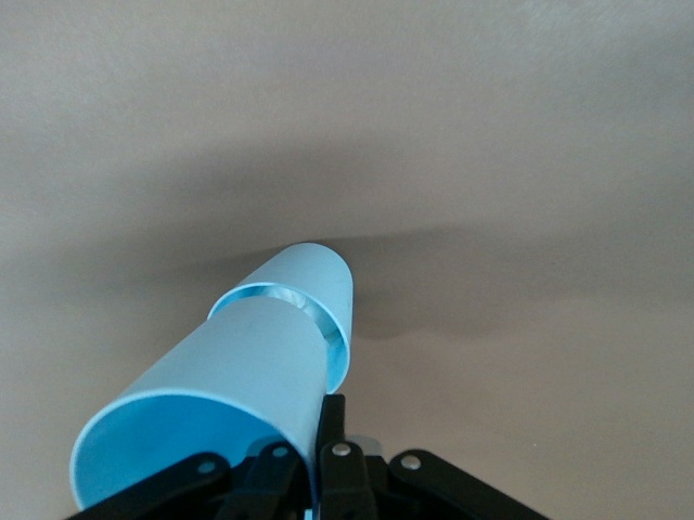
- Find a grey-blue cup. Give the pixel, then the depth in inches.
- (320,284), 8.1 inches
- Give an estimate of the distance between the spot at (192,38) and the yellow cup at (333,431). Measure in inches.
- This photo doesn't show any yellow cup.
